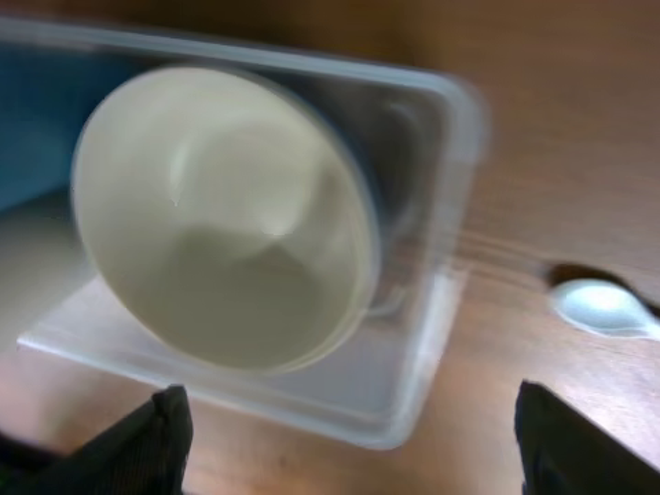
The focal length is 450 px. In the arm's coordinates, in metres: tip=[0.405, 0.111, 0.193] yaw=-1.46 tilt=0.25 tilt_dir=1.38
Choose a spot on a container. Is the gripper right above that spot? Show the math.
Container: at (406, 114)
Going straight down, the gripper lands at: (422, 193)
Error right in the picture ≈ -0.012 m
Error up in the picture ≈ 0.047 m
Picture right, in the arm's axes = (cos(yaw), sin(yaw)) = (cos(-1.46), sin(-1.46)) = (0.111, -0.994)
Picture up, in the arm's axes = (-sin(yaw), cos(yaw)) = (0.994, 0.111)
Move = error right × picture right + error up × picture up = -0.012 × (0.111, -0.994) + 0.047 × (0.994, 0.111) = (0.045, 0.017) m
Target = tip + move = (0.405, 0.111) + (0.045, 0.017) = (0.450, 0.128) m
Length of the move = √(0.045² + 0.017²) = 0.048 m
Lined up (within 0.02 m)? 0.048 ≥ 0.02, so no
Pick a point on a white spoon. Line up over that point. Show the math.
White spoon: at (596, 303)
Going straight down, the gripper lands at: (422, 193)
Error right in the picture ≈ 0.111 m
Error up in the picture ≈ -0.063 m
Picture right, in the arm's axes = (cos(yaw), sin(yaw)) = (cos(-1.46), sin(-1.46)) = (0.111, -0.994)
Picture up, in the arm's axes = (-sin(yaw), cos(yaw)) = (0.994, 0.111)
Move = error right × picture right + error up × picture up = 0.111 × (0.111, -0.994) + (-0.063) × (0.994, 0.111) = (-0.050, -0.117) m
Target = tip + move = (0.405, 0.111) + (-0.050, -0.117) = (0.355, -0.006) m
Length of the move = √((-0.050)² + (-0.117)²) = 0.127 m
Lined up before moving (within 0.02 m)? 0.127 ≥ 0.02, so no
